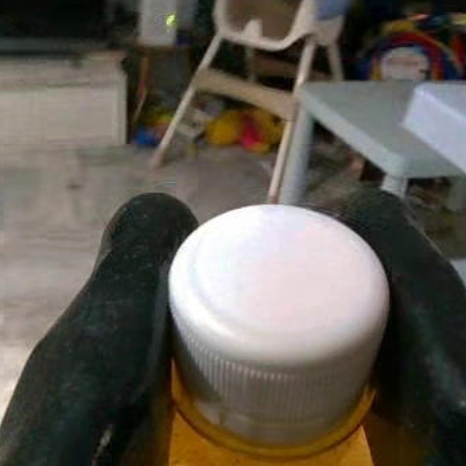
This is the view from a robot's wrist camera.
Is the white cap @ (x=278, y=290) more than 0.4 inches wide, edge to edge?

yes

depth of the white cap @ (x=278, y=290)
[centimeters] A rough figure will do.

6 centimeters

